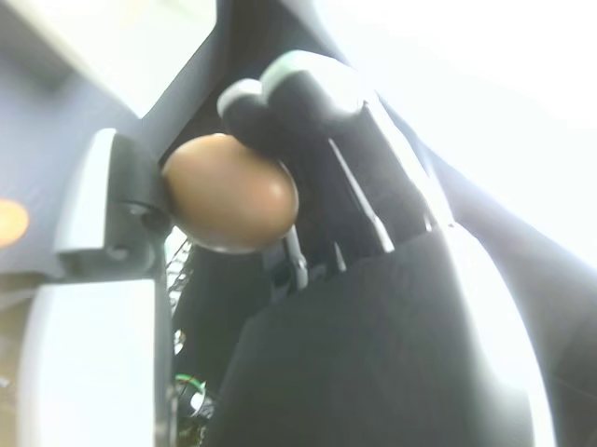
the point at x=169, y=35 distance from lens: 30.5 cm
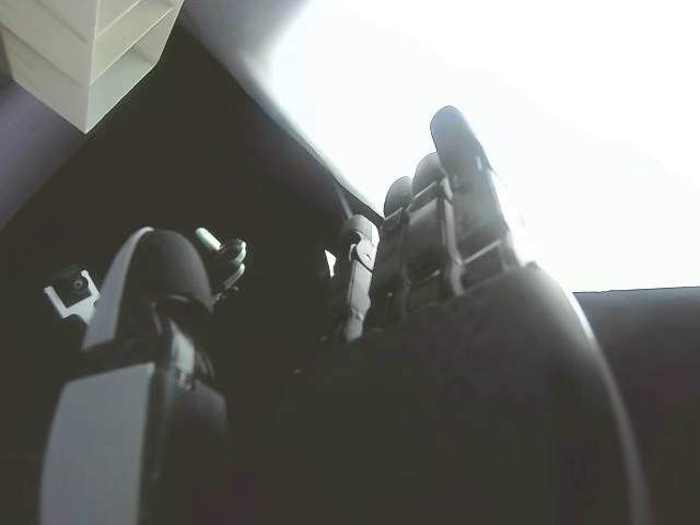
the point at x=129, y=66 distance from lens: 39.6 cm
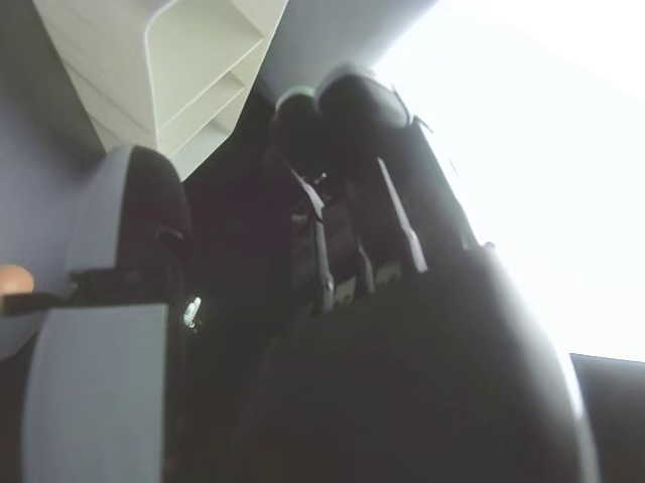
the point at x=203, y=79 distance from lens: 23.4 cm
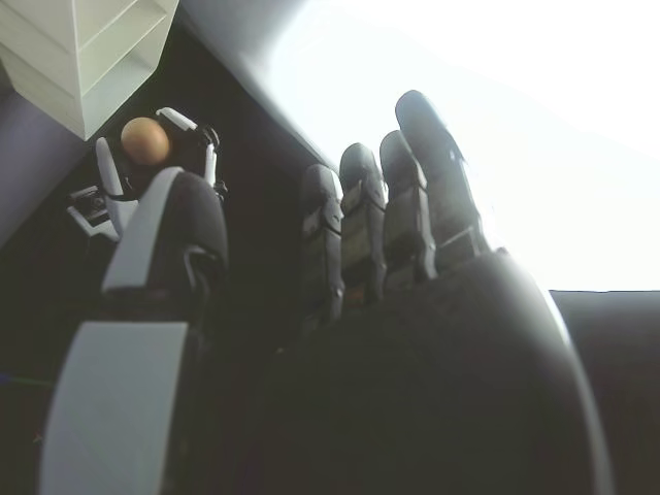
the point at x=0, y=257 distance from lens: 65.8 cm
